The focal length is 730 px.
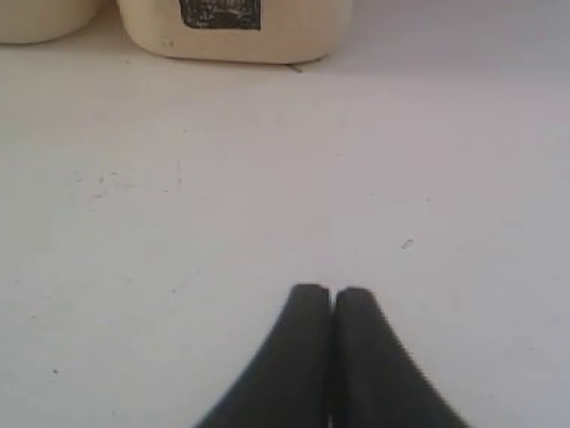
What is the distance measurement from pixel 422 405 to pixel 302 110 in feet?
1.201

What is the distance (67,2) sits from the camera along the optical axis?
49.3 centimetres

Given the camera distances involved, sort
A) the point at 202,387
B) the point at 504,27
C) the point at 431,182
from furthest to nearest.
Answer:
the point at 504,27
the point at 431,182
the point at 202,387

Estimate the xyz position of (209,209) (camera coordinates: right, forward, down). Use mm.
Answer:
(-38, 373, -3)

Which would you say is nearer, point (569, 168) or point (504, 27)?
point (569, 168)

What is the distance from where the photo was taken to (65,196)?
389 mm

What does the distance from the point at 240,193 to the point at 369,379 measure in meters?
0.289

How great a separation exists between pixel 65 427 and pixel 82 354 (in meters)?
0.032

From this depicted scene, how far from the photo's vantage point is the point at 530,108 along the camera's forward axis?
423 millimetres

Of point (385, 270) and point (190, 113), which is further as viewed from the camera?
point (190, 113)

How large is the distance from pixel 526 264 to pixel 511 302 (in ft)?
0.081

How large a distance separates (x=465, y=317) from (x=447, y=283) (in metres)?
0.020

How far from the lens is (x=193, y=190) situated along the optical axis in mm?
385

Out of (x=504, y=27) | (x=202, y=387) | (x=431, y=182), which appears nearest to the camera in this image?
(x=202, y=387)

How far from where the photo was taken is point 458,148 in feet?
1.305

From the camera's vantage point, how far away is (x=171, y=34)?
1.560ft

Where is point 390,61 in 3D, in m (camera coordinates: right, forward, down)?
(0.070, 0.475, -0.101)

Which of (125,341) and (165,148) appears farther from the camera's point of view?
(165,148)

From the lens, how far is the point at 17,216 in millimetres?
380

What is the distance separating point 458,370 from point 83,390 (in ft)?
0.476

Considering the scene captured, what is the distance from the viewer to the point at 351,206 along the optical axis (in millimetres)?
368

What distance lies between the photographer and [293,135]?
0.417 meters

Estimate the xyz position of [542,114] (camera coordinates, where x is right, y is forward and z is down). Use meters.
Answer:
(0.151, 0.417, -0.058)
